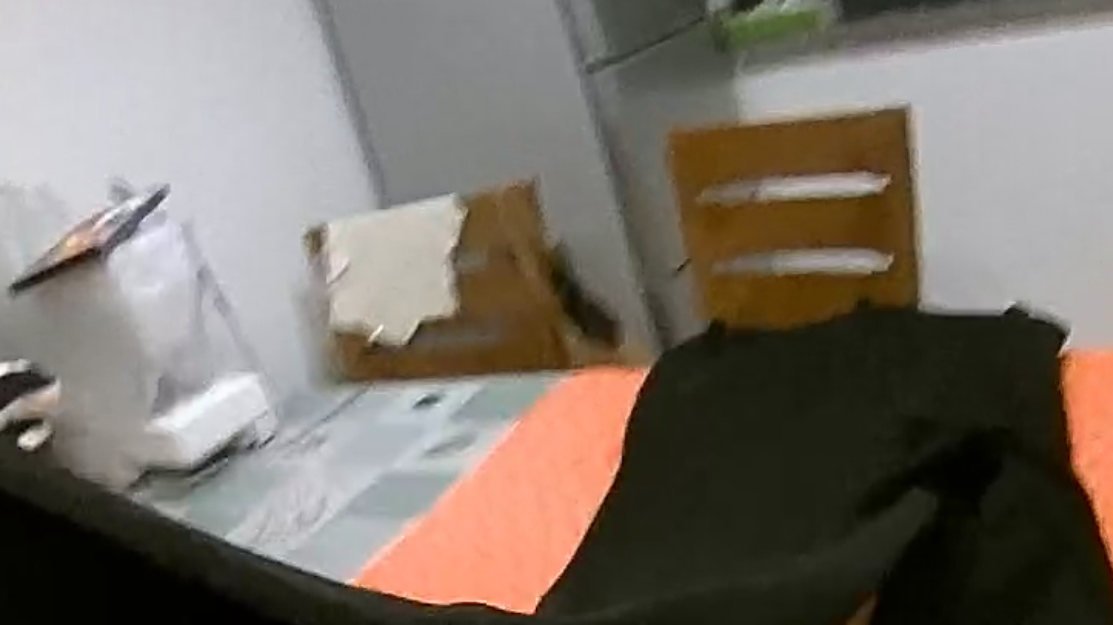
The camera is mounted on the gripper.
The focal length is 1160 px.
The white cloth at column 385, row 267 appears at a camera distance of 1883 mm.
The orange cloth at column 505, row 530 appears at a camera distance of 953 mm.
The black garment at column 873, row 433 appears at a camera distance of 841 mm.
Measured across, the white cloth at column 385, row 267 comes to 220 mm.
